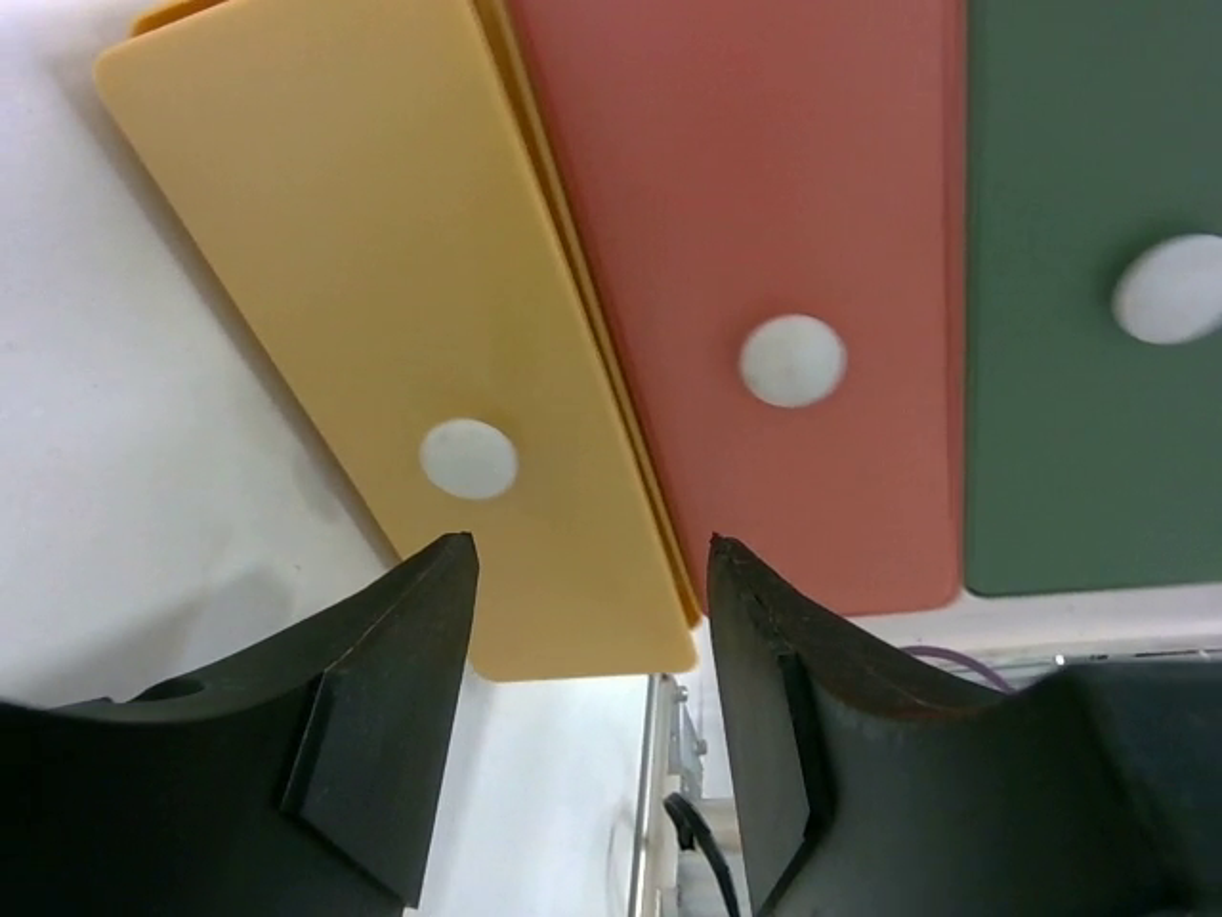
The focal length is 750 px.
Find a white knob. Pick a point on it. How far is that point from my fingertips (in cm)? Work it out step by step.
Where the fingertips would meet: at (584, 552), depth ≈ 14.9 cm
White knob: at (1169, 295), depth ≈ 13.8 cm
Forward = object depth − fingertip depth = 13.8 − 14.9 = -1.1 cm
Right of the fingertips ≈ 10.9 cm
Down from the fingertips ≈ -4.9 cm
Distance = √(forward² + right² + down²) = √((-1.1)² + 10.9² + (-4.9)²) = 12.0 cm
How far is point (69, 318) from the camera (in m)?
0.122
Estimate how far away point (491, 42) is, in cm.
12.6
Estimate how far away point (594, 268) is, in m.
0.153
